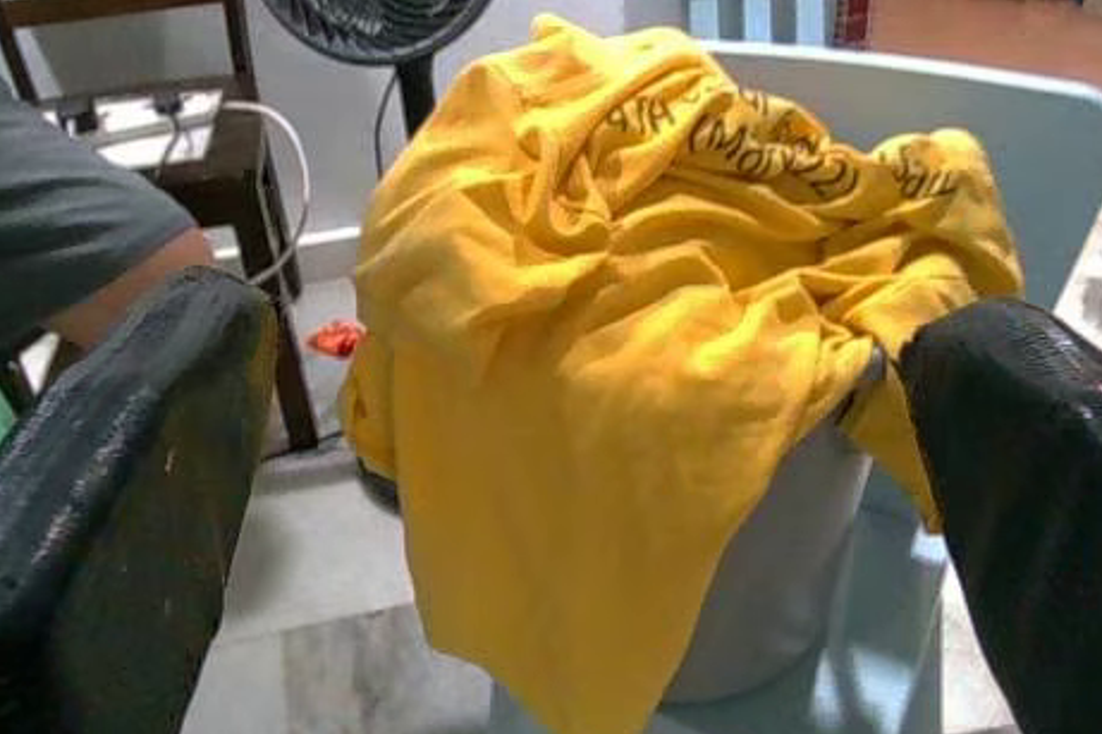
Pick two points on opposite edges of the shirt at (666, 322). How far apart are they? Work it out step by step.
Actual size ≈ 38.1 cm
Endpoints: (532, 708), (747, 94)
Size in the image = √((747 - 532)² + (708 - 94)²) = 651 px
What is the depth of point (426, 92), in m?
1.112
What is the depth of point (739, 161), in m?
0.526
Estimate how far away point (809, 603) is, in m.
0.645
